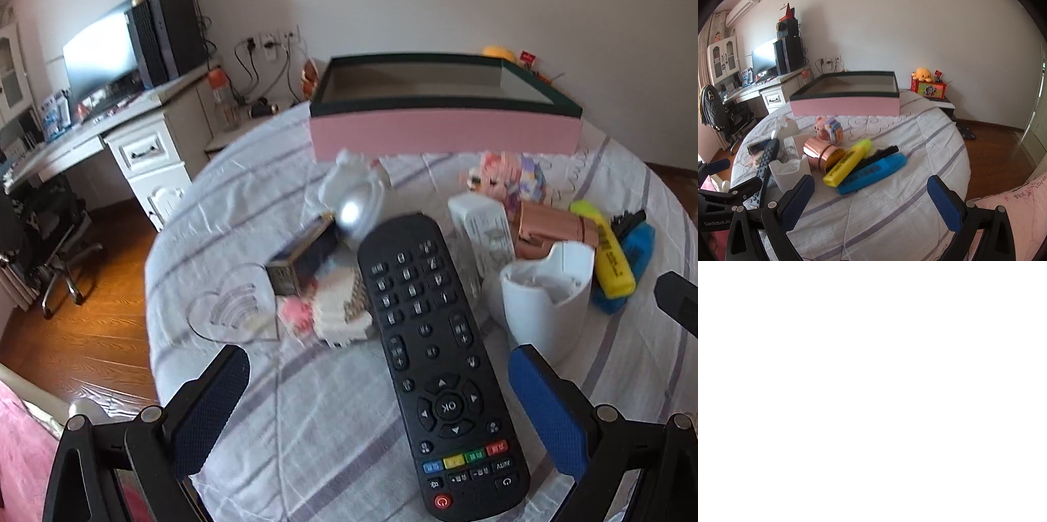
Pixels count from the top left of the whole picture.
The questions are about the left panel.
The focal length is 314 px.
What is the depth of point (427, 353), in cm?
12.8
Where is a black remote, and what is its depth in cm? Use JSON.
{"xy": [437, 359], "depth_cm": 12.6}
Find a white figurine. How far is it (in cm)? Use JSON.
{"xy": [353, 190], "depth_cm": 20.2}
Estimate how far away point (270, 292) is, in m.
0.188
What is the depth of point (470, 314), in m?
0.135
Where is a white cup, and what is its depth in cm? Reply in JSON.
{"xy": [544, 301], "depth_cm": 12.1}
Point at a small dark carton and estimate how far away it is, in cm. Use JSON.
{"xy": [305, 258], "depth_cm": 17.8}
